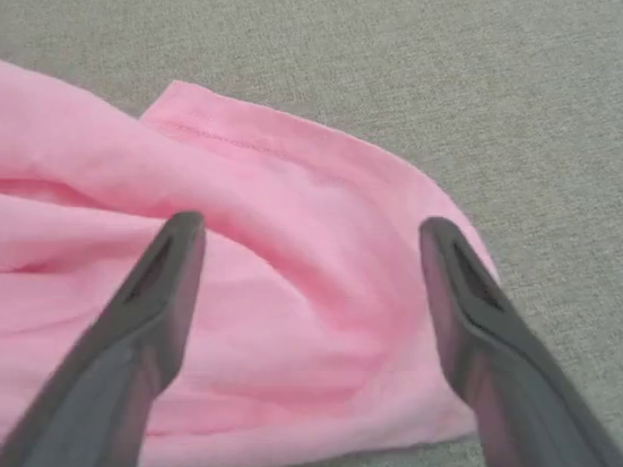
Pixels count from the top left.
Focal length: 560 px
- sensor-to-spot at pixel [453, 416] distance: 15 cm
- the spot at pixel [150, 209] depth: 17 cm
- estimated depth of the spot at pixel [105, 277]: 17 cm
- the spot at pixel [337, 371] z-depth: 15 cm
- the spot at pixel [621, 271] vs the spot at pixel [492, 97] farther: the spot at pixel [492, 97]
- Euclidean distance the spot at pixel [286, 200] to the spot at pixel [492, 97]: 10 cm
